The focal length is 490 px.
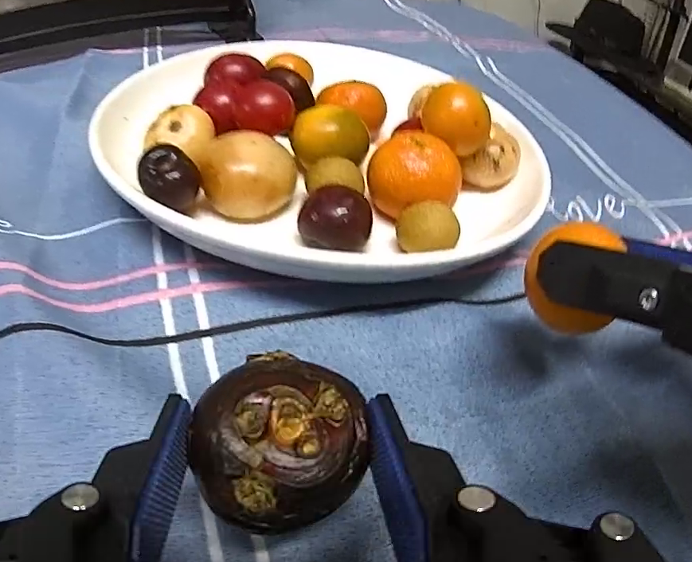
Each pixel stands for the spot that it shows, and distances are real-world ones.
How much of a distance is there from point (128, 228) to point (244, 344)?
0.09 m

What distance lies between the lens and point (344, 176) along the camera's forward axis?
223 mm

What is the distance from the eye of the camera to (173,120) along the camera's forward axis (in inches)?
8.62

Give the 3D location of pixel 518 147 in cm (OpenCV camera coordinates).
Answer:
(10.1, -7.6, 26.5)

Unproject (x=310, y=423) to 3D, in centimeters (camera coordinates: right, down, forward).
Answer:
(-0.7, 3.2, 10.8)

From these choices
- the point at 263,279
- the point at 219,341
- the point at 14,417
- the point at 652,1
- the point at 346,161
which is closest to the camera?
the point at 14,417

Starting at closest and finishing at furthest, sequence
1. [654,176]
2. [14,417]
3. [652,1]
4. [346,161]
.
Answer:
[14,417] < [346,161] < [654,176] < [652,1]

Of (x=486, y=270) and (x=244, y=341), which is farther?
(x=486, y=270)

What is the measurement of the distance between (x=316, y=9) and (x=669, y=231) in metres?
0.43

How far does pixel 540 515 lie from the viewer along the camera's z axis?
148 millimetres

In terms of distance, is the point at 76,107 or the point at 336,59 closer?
the point at 76,107

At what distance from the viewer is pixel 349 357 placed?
0.18 metres

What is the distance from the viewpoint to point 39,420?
13.8 cm

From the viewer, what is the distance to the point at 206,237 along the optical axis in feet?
0.56

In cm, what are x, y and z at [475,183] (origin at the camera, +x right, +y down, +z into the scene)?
(7.5, -5.5, 26.9)

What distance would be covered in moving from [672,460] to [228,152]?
0.785ft

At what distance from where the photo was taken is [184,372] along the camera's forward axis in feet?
0.56

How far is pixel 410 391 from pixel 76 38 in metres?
0.41

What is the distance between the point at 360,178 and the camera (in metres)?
0.23

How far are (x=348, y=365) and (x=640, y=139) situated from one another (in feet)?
1.31

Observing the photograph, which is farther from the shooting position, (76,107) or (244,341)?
(76,107)

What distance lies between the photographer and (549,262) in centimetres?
13.8

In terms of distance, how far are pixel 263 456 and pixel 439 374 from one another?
101mm
